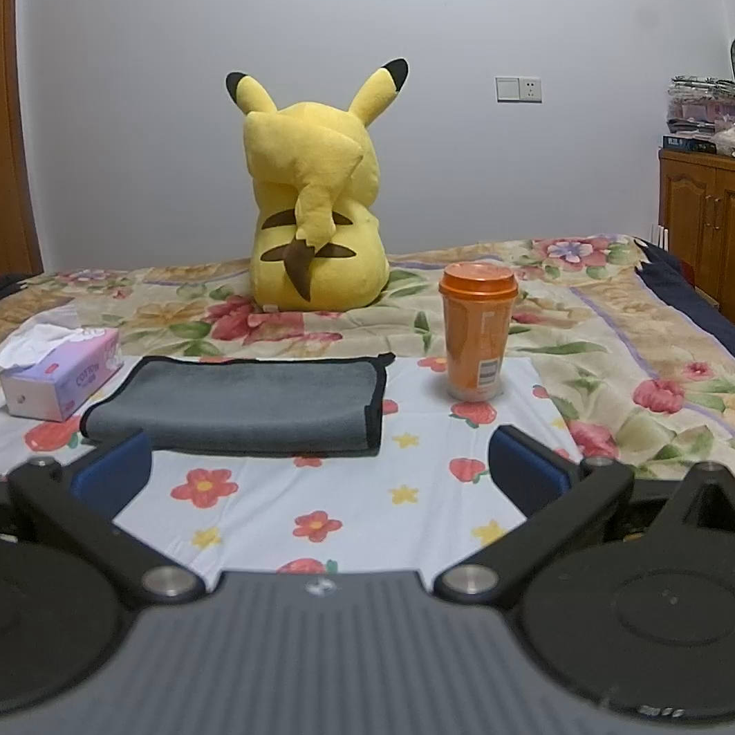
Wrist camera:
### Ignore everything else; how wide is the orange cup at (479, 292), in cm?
Looks like 6.4 centimetres.

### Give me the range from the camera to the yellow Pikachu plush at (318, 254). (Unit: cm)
About 80.6 centimetres from the camera.

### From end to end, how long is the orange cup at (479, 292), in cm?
Best guess, 14.3 centimetres.

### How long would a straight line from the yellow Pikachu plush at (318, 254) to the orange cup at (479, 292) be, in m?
It's about 0.378 metres.

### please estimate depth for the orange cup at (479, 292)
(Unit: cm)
About 46.9 centimetres.

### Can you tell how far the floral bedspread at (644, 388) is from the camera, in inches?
That's 20.4 inches.

